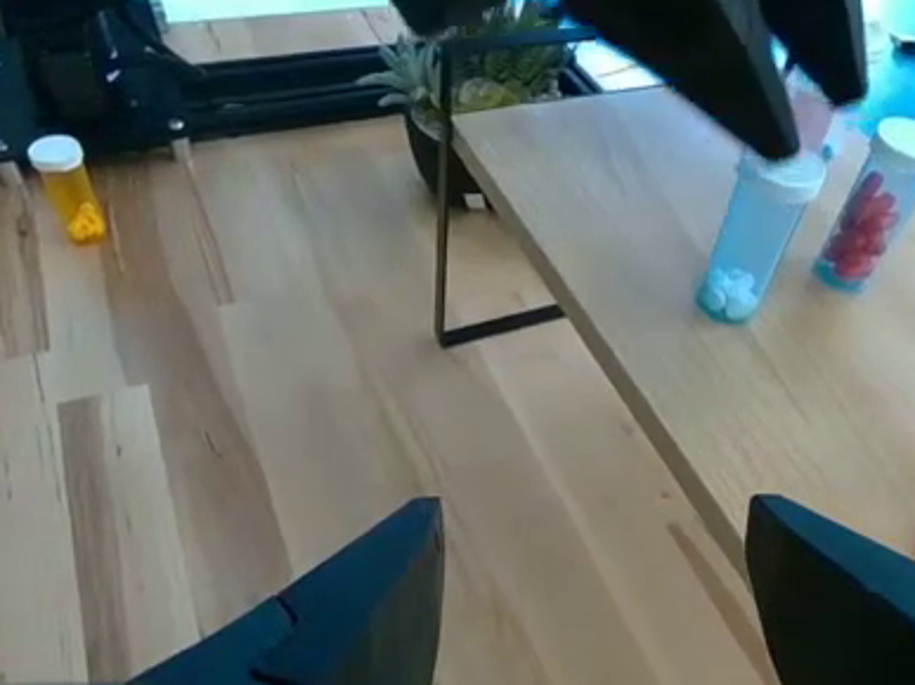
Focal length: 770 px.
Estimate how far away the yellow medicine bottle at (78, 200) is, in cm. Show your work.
True size ~ 6.6 cm
Endpoints: (46, 134), (98, 240)
Size in the image = sqrt((98 - 46)**2 + (240 - 134)**2) = 118 px
Distance = focal length * true size / size in the image = 770 * 6.6 / 118 = 43.1 cm
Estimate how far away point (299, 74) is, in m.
0.59
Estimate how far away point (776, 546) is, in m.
0.10
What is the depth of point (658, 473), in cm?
41.2
